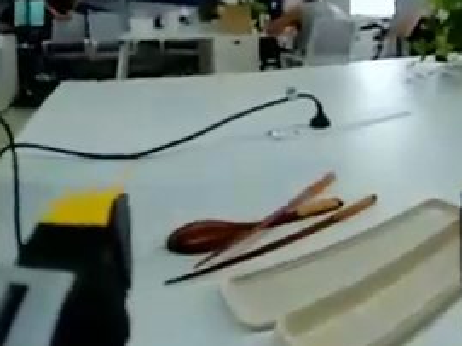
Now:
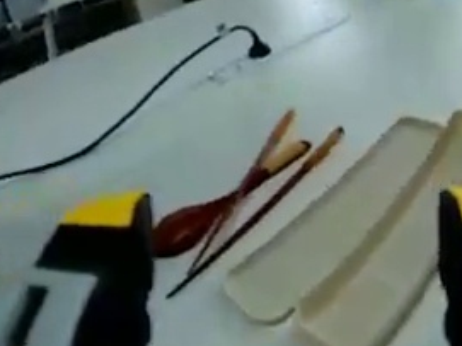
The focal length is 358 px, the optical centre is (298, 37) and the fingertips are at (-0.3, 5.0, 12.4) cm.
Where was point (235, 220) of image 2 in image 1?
[253, 243]
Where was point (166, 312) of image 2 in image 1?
[160, 294]
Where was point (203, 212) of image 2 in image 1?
[226, 228]
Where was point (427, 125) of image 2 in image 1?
[453, 208]
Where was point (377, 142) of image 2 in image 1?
[404, 212]
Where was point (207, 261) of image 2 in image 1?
[216, 266]
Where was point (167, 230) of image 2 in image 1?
[186, 234]
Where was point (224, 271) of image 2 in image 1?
[228, 277]
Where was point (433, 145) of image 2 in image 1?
[455, 222]
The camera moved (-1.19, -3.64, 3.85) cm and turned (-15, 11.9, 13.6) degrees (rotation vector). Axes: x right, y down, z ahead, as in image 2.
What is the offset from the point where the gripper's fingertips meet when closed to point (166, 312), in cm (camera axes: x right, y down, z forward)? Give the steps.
Same point in image 1: (160, 294)
Lens distortion: too large to triangulate
Estimated depth: about 18.2 cm
Right of the camera: about -9.3 cm
Down from the camera: about 19.3 cm
Offset = (right, down, depth) - fingertips = (-9.3, 19.3, 18.2) - (-0.3, 5.0, 12.4) = (-9.0, 14.3, 5.8) cm
Is that point where the fingertips would close? no
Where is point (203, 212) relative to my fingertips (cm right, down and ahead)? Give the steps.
Same point in image 1: (226, 228)
Lens distortion: significant, but it mostly cancels in the depth
With the camera's turn undone = (226, 228) rotated by (15, -11.9, -13.6) degrees = (192, 146)
Parallax in y = 146 - 212 = -66 px
Pixels from centre = 146 - 37 = 109 px
Depth = (focal length * move down - pixels from centre * move ahead) / parallax = (358 * (-3.64) - 109 * 3.85) / (-66) = (-1303.12 - 419.65) / (-66) = -1722.77 / (-66) = 26.1 cm
Right of the camera: about -7.8 cm
Down from the camera: about 14.3 cm
Offset = (right, down, depth) - fingertips = (-7.8, 14.3, 26.1) - (-0.3, 5.0, 12.4) = (-7.5, 9.3, 13.7) cm
Is that point where the fingertips would close? no
